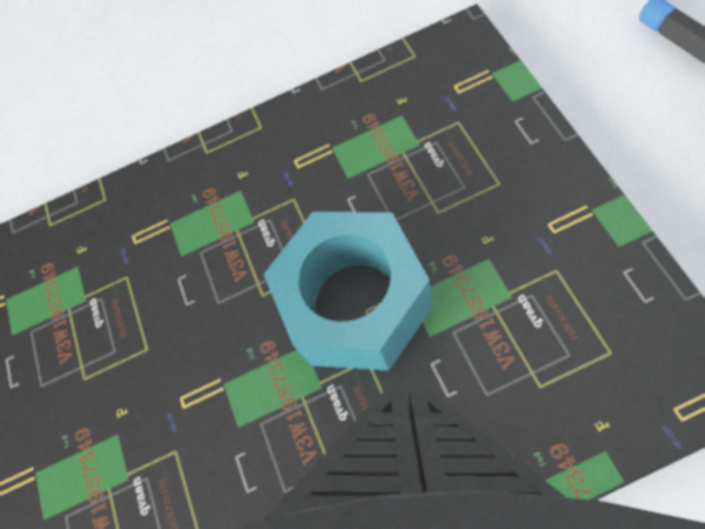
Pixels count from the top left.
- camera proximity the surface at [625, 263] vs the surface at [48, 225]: surface at [625, 263]
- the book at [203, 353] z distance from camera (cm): 18
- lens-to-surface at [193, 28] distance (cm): 25
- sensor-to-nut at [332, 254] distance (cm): 17
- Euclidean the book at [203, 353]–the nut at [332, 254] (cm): 5
